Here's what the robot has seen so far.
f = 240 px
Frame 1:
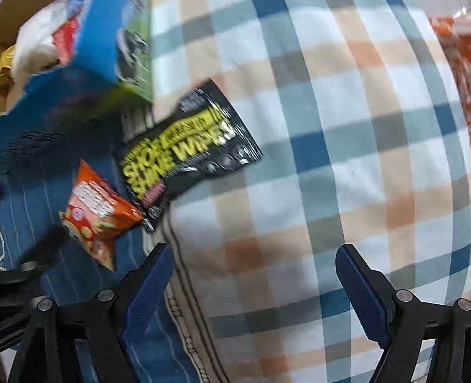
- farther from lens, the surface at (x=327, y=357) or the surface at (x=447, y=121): surface at (x=327, y=357)
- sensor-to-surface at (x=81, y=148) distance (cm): 23.4
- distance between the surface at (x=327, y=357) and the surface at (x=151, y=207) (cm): 23.5
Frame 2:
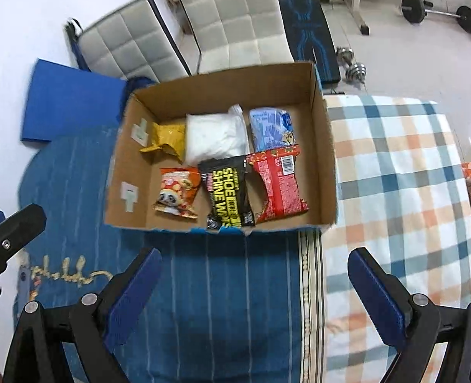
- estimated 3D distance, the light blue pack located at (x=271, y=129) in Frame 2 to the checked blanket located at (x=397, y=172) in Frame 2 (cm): 23.3
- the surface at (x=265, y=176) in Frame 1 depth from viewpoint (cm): 19.1
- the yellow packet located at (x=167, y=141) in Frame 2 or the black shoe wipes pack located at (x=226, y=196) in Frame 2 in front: black shoe wipes pack
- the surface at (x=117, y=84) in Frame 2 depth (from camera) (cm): 83.0
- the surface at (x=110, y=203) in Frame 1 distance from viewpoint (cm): 19.7
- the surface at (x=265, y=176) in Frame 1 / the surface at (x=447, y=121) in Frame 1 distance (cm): 17.7
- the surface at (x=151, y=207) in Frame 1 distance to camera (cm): 20.8
